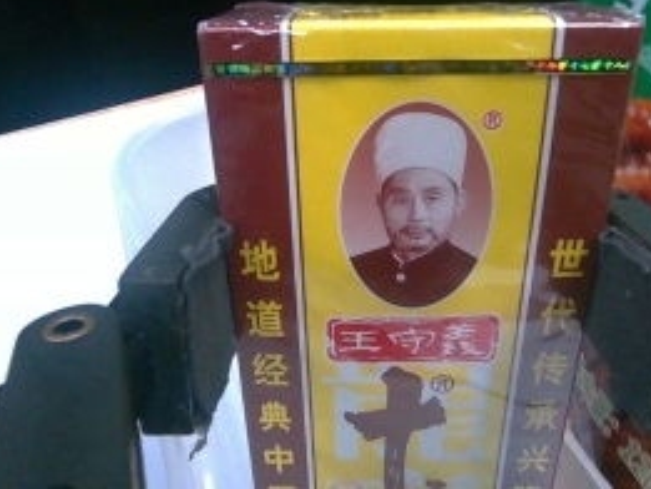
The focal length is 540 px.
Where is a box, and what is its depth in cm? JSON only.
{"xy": [417, 121], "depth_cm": 7.8}
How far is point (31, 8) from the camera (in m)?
0.96
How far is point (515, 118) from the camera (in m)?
0.08
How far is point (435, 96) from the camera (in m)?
0.08
